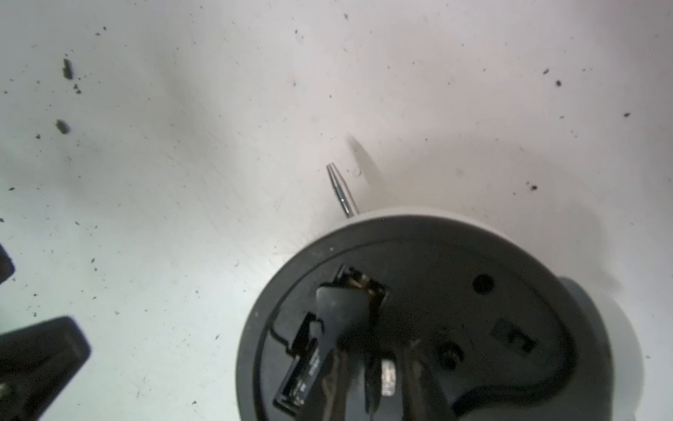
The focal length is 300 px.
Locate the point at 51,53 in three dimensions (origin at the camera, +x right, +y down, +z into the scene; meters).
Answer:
(-0.135, -0.071, 0.156)

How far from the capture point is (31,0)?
6.01 inches

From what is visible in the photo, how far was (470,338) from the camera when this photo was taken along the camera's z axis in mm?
87

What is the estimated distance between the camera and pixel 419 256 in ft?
0.28

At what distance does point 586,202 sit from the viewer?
11.9 cm

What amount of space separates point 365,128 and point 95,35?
133mm

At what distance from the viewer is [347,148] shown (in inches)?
5.32

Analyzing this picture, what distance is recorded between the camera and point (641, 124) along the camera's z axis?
4.27 inches

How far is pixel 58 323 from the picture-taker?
0.272 feet

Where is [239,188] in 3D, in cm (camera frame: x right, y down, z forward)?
(-4.5, -1.0, 15.0)

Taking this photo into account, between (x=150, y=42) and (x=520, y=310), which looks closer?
(x=520, y=310)

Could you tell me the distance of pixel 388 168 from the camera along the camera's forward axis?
0.13 meters

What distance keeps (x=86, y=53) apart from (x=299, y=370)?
0.17 meters

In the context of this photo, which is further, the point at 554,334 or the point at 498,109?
the point at 498,109

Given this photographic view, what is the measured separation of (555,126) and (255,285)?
0.506 feet

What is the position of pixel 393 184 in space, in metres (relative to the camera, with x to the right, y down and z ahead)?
(0.026, -0.011, 0.135)

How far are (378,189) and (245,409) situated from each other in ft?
0.30

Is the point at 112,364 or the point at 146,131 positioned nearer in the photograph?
the point at 146,131

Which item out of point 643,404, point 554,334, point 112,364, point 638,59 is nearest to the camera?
point 554,334

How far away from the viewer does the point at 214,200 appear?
155 millimetres

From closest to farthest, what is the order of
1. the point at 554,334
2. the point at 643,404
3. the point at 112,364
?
the point at 554,334 → the point at 643,404 → the point at 112,364

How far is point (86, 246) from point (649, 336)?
0.28 metres

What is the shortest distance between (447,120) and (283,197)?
0.268ft
